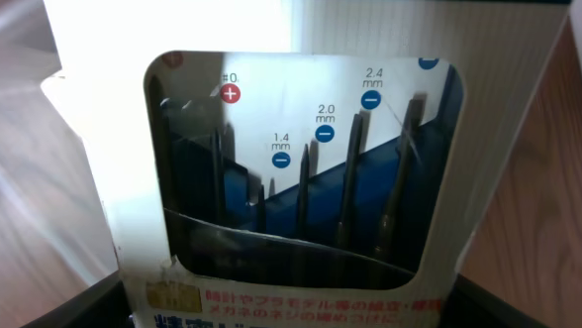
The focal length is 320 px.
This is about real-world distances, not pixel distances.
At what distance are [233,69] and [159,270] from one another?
0.143 ft

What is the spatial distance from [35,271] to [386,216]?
0.396 metres

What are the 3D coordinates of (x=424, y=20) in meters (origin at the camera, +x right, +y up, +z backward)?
(0.019, 0.021, -0.047)

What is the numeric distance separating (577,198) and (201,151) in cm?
50.5

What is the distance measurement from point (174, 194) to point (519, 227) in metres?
0.462

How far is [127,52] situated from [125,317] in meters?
0.060

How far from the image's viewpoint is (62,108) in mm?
286

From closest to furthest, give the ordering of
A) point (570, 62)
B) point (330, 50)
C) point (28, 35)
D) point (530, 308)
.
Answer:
point (330, 50), point (28, 35), point (570, 62), point (530, 308)

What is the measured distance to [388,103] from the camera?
65 millimetres

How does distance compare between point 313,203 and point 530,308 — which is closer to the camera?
point 313,203

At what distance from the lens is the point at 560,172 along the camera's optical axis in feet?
1.287

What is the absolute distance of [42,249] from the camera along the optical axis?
318mm

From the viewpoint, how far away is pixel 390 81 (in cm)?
6.3

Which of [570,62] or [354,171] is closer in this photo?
[354,171]

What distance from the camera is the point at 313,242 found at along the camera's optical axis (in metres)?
0.073

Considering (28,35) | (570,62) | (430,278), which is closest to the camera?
(430,278)

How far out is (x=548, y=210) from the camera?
1.327 ft

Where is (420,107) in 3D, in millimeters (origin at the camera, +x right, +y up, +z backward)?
(25, 11, -63)

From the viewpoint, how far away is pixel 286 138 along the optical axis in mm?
68

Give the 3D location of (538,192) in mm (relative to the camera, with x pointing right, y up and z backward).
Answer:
(299, -35, -395)

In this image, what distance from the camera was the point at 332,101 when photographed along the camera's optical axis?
0.215 ft

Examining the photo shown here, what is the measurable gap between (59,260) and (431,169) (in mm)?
388

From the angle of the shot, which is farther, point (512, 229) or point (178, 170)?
point (512, 229)
